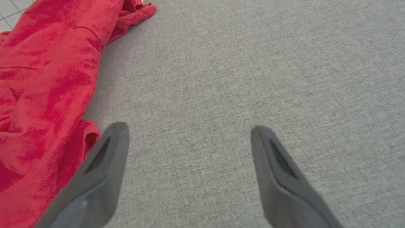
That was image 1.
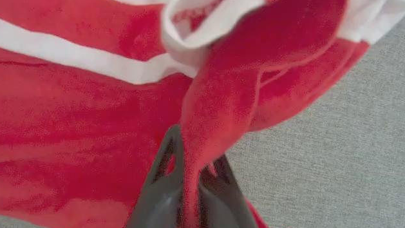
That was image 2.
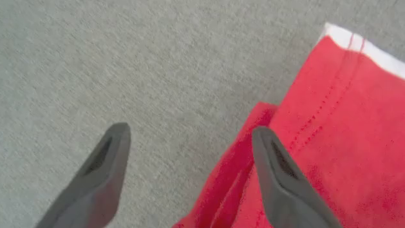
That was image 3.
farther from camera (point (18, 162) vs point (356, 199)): Point (18, 162)
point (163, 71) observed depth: 19.4 centimetres
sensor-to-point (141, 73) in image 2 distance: 16.3 centimetres
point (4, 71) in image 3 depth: 22.7 centimetres
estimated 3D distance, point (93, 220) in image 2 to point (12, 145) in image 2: 5.7 centimetres
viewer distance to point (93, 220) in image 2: 16.8 centimetres
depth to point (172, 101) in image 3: 19.0 centimetres
